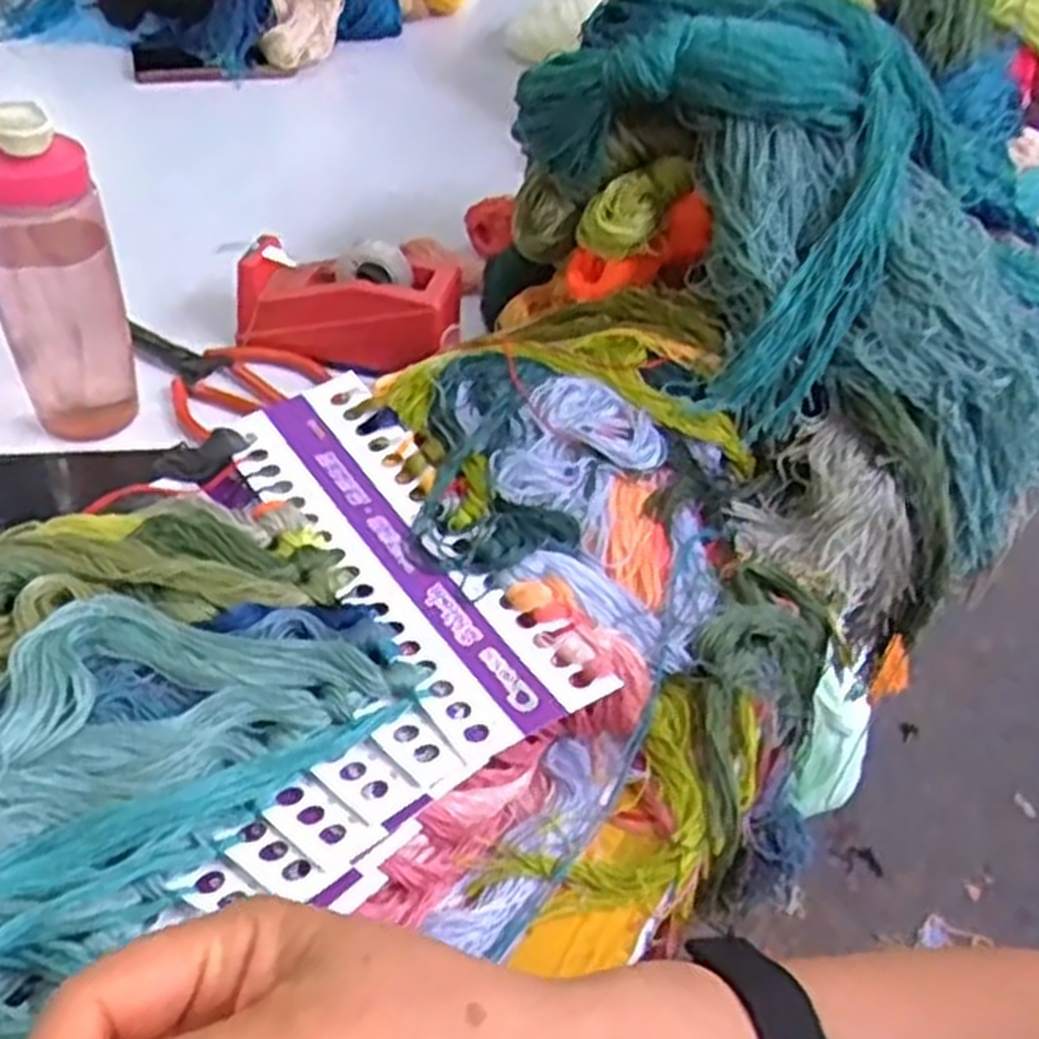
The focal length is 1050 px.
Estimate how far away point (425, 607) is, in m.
0.51
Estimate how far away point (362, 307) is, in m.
0.70
